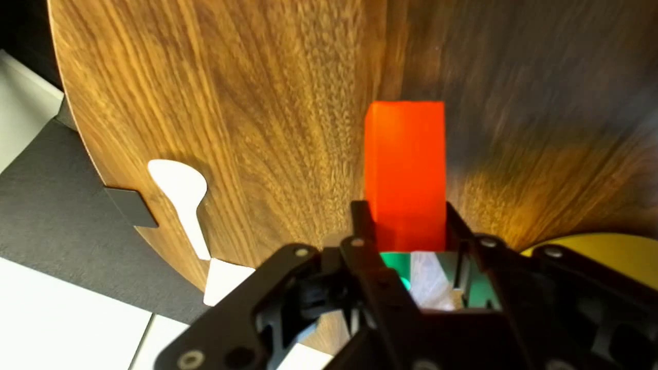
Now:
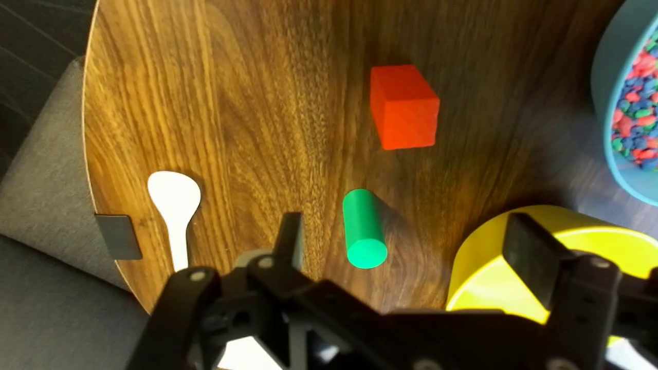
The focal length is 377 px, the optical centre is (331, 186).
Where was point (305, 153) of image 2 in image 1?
[325, 151]
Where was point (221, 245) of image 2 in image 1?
[236, 225]
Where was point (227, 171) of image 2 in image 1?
[235, 161]
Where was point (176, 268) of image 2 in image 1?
[191, 241]
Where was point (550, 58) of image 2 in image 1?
out of view
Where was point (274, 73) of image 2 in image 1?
[282, 59]
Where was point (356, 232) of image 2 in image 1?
hidden
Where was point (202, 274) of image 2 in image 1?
on the gripper
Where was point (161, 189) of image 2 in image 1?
[163, 175]
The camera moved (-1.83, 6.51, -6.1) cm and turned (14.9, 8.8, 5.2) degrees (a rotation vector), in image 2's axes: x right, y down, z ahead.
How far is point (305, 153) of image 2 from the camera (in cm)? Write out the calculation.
In image 1: (325, 151)
Lens distortion: small
Without the rotation = (325, 151) rotated by (-14.9, -8.8, -5.2) degrees = (267, 253)
Disparity in y = 253 - 153 = 100 px
Pixels from centre = 253 - 186 = 67 px
Depth = (focal length * move down - pixels from centre * move ahead) / disparity = (377 * 6.51 - 67 * (-6.1)) / 100 = (2454.27 - (-408.7)) / 100 = 2862.97 / 100 = 28.6 cm
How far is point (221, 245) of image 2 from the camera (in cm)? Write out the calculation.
In image 1: (236, 225)
Lens distortion: small
Without the rotation = (236, 225) rotated by (-14.9, -8.8, -5.2) degrees = (171, 347)
Disparity in y = 347 - 245 = 102 px
Pixels from centre = 347 - 186 = 161 px
Depth = (focal length * move down - pixels from centre * move ahead) / disparity = (377 * 6.51 - 161 * (-6.1)) / 102 = (2454.27 - (-982.1)) / 102 = 3436.37 / 102 = 33.7 cm
